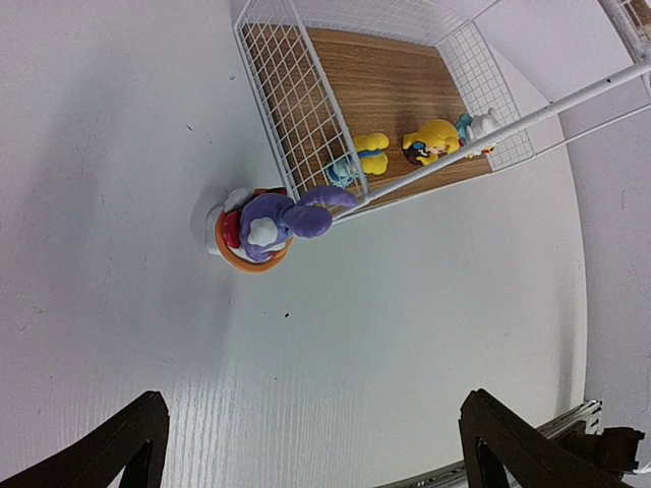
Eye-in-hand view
Current distance from fingertips to the purple long-eared bunny near (272, 218)?
(A) 10.3 cm (B) 22.0 cm (C) 99.0 cm (D) 46.6 cm
A
